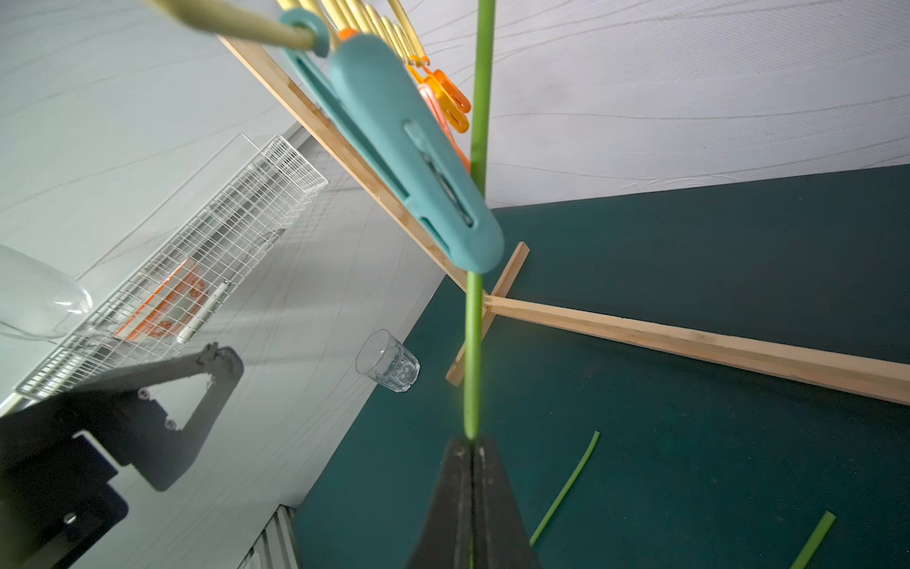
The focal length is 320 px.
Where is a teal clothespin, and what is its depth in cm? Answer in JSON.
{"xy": [371, 101], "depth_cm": 6.3}
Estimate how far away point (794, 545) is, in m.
0.231
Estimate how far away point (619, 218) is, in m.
0.538
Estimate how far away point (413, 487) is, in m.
0.454
